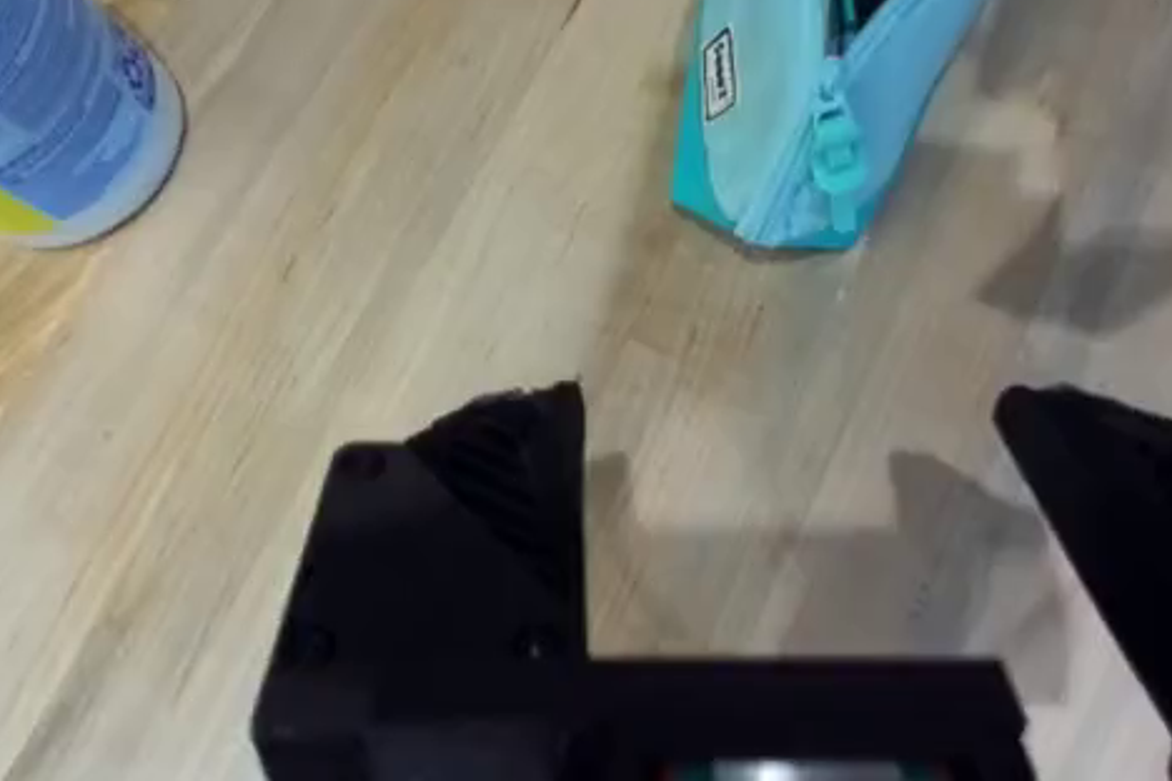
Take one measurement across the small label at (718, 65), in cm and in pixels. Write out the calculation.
Actual span ≈ 3.1 cm
Endpoints: (717, 36), (722, 114)
Apparent span = √((722 − 717)² + (114 − 36)²) = 78 px
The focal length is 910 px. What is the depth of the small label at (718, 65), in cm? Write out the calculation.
Depth = focal length × actual span / apparent span = 910 × 3.1 / 78 = 36.2 cm
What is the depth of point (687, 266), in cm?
37.0
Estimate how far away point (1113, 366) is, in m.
0.338
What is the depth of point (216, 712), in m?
0.344
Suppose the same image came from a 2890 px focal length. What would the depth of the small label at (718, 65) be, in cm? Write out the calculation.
Depth = focal length × actual span / apparent span = 2890 × 3.1 / 78 = 114.9 cm
